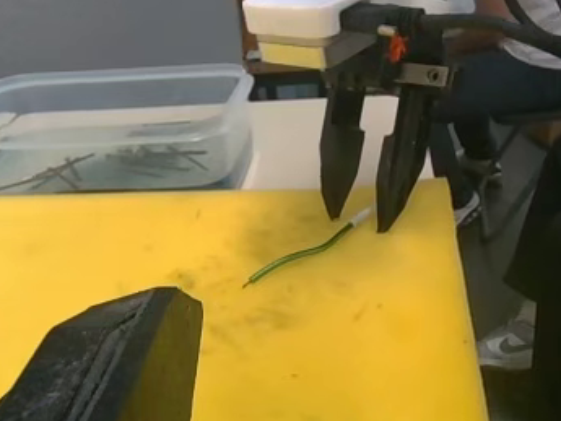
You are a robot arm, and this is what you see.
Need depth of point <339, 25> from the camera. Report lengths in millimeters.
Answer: 262 millimeters
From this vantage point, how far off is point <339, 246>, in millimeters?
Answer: 326 millimeters
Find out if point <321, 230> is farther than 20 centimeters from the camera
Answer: yep
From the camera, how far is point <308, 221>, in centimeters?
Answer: 35.3 centimeters
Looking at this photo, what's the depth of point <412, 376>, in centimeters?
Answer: 23.7 centimeters
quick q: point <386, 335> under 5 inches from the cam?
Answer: nope
